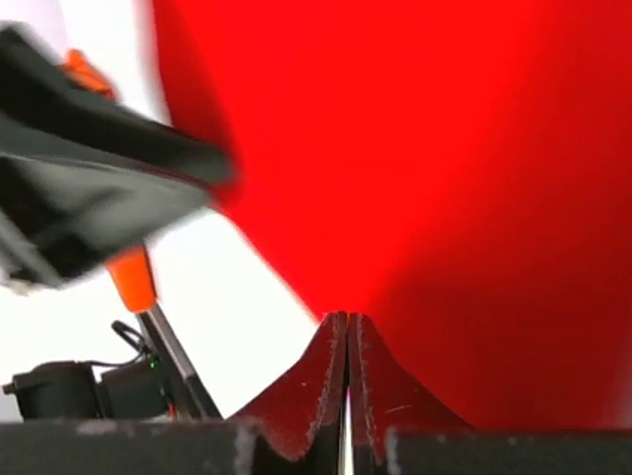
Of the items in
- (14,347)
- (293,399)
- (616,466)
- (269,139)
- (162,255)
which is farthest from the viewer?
(14,347)

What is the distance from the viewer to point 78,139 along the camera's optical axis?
26.8 cm

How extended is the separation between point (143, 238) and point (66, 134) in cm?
6.0

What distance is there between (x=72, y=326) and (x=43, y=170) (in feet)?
2.30

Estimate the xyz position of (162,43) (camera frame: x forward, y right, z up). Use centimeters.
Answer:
(27.4, -6.9, 8.8)

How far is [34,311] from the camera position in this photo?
855 millimetres

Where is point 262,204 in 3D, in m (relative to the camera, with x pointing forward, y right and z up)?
(0.232, -0.021, 0.013)

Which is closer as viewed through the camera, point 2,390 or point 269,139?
point 269,139

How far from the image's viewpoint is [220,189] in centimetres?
25.7

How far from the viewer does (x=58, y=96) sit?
0.27m

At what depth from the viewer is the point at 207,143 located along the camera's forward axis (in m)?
0.26

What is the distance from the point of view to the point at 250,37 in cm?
20.3

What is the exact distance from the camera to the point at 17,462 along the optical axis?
36 mm

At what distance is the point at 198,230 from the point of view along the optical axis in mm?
352

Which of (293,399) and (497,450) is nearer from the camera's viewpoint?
(497,450)

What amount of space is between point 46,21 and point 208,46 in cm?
55.0

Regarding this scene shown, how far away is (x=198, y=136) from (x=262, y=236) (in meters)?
0.06

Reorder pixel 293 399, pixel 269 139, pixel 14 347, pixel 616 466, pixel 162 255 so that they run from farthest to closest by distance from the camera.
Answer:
pixel 14 347 → pixel 162 255 → pixel 269 139 → pixel 293 399 → pixel 616 466

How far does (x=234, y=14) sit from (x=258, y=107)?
0.108 ft

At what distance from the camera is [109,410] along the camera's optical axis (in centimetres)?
57.7

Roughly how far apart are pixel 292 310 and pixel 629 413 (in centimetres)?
15.6

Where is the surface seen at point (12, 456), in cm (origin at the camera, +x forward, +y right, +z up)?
(3.7, -1.9, -1.4)
